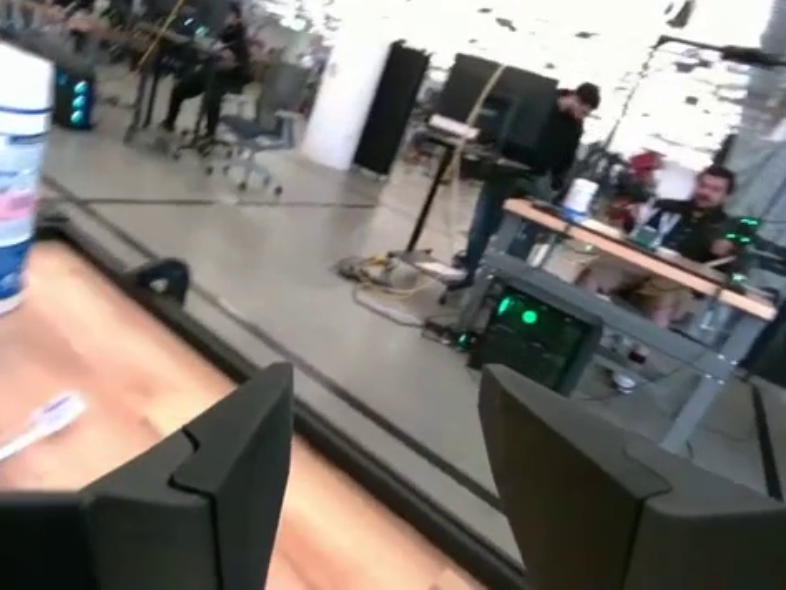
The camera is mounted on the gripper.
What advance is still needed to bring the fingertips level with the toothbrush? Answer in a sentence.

To be level with the toothbrush, the gripper must still advance 243 millimeters.

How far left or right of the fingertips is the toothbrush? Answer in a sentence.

Seen from the wrist camera, the toothbrush is offset from the fingertips by 210 millimeters left.

